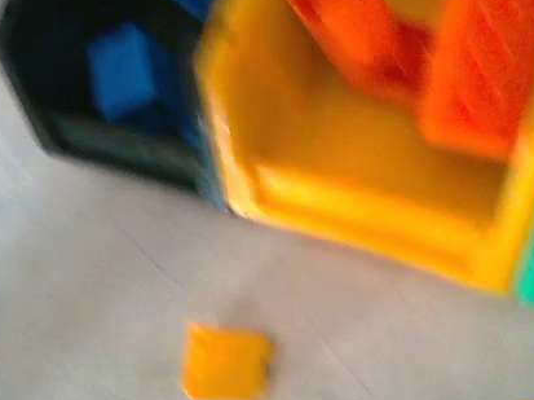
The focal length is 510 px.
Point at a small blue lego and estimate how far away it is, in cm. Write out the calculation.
Location: (133, 74)
Edges: (91, 89), (178, 74)
Size in pixels = √((178 - 91)² + (89 - 74)²) = 88 px
Physical size ≈ 4.4 cm
Depth = focal length × physical size / size in pixels = 510 × 4.4 / 88 = 25.5 cm
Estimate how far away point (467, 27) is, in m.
0.173
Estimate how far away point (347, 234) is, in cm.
20.1
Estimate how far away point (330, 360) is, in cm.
23.2
